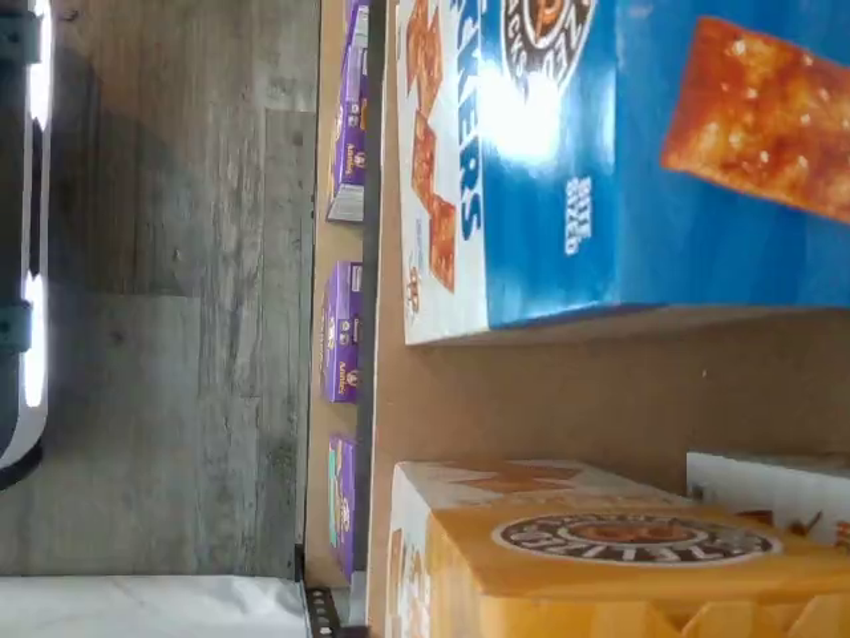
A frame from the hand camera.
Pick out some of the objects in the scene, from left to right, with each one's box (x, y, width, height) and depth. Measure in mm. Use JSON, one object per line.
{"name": "white cloth", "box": [0, 577, 308, 61], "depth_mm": 922}
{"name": "purple box", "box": [320, 262, 43, 141], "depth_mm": 780}
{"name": "purple box", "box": [327, 0, 41, 222], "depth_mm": 791}
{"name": "purple box", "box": [328, 436, 27, 145], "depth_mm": 845}
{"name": "blue cracker box", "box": [396, 0, 454, 343], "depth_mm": 151}
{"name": "white box", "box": [687, 452, 163, 98], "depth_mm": 267}

